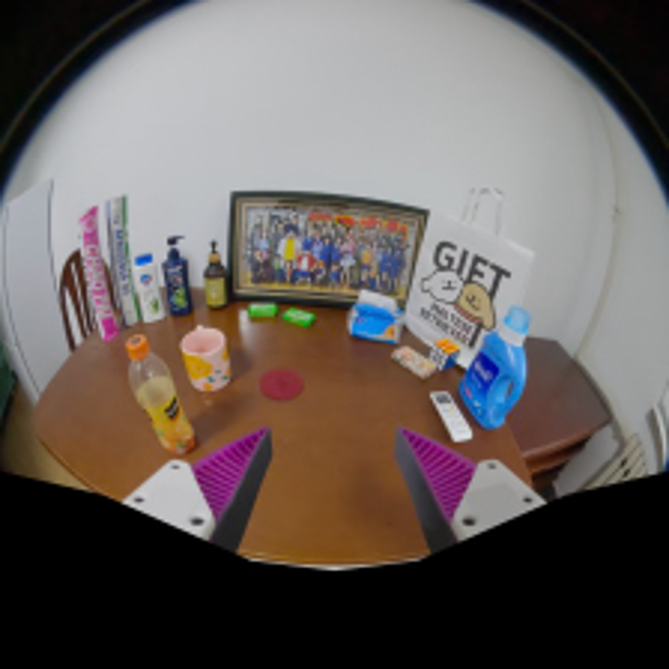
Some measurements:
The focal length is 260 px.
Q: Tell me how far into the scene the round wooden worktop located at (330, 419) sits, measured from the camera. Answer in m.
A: Maybe 0.467 meters.
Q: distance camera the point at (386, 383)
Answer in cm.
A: Depth: 56.7 centimeters.
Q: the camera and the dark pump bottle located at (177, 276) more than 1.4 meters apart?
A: no
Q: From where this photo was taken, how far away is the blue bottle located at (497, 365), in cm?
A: It's 43.8 centimeters away.
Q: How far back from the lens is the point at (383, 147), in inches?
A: Somewhere near 26.2 inches.
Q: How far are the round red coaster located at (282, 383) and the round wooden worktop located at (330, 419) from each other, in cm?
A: Estimated: 13.3 centimeters.
